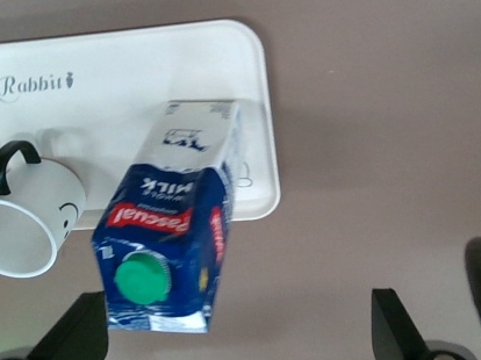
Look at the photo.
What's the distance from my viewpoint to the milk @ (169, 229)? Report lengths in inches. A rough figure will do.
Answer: 12 inches
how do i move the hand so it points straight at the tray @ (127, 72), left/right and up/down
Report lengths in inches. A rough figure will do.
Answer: left 5 inches, up 3 inches
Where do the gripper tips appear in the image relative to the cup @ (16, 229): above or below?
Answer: below
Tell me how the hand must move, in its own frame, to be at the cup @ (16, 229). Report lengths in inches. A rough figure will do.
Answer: left 10 inches, down 3 inches, forward 12 inches
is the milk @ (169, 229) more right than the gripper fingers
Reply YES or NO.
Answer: NO
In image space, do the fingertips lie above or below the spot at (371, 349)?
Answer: above
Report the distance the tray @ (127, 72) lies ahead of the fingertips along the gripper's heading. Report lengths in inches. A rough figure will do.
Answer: 11 inches
